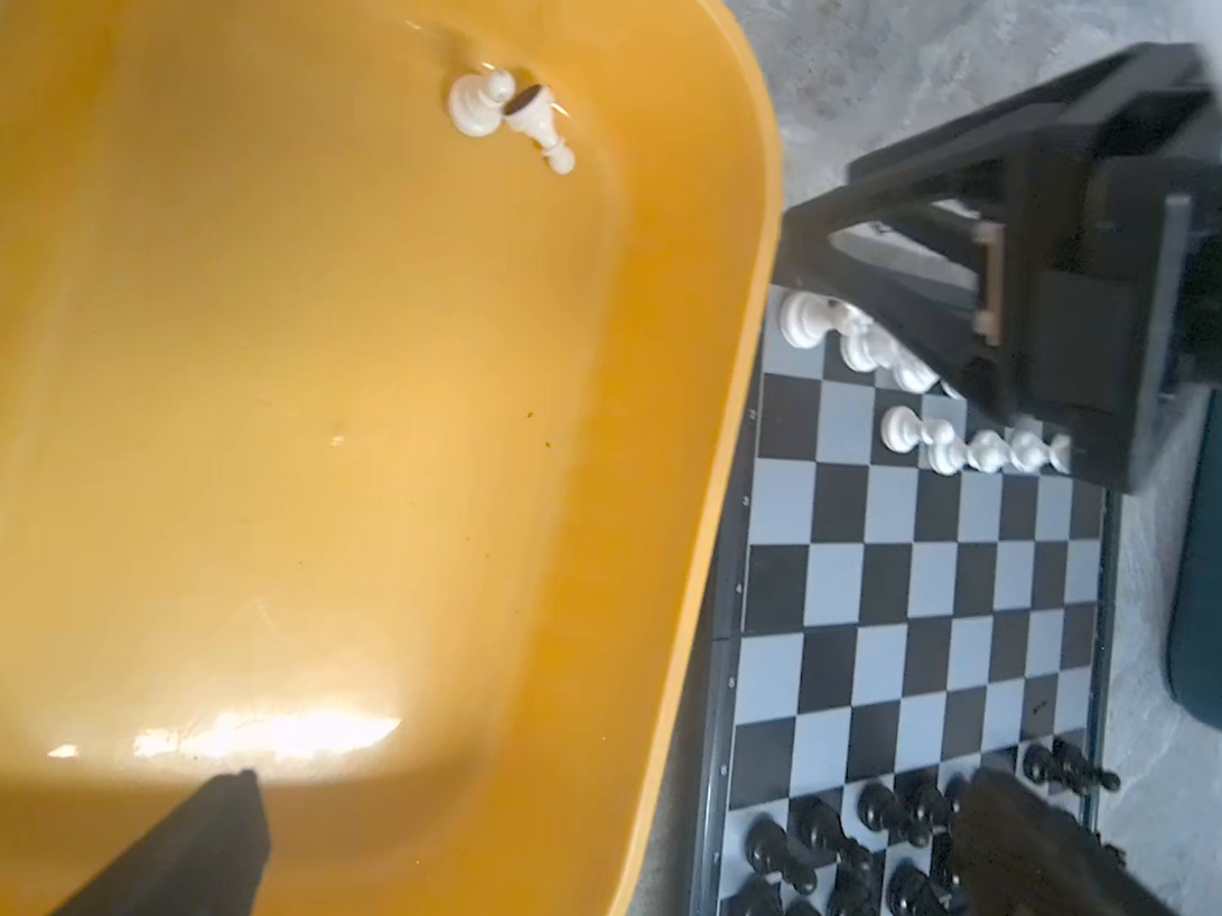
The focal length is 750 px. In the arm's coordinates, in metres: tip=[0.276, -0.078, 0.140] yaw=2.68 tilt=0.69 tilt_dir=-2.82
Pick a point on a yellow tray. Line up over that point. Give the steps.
Yellow tray: at (262, 460)
Spot straight below the gripper: (360, 581)
Error right in the image ≈ -0.024 m
Error up in the image ≈ 0.033 m
Image right, in the arm's axes = (cos(yaw), sin(yaw)) = (cos(2.68), sin(2.68)) = (-0.895, 0.445)
Image up, in the arm's axes = (-sin(yaw), cos(yaw)) = (-0.445, -0.895)
Move = error right · image right + error up · image up = -0.024 · (-0.895, 0.445) + 0.033 · (-0.445, -0.895) = (0.007, -0.040) m
Target = tip + move = (0.276, -0.078) + (0.007, -0.040) = (0.283, -0.118) m
Length of the move = √(0.007² + (-0.040)²) = 0.041 m
Lined up before the move (within 0.02 m)? 0.041 ≥ 0.02, so no
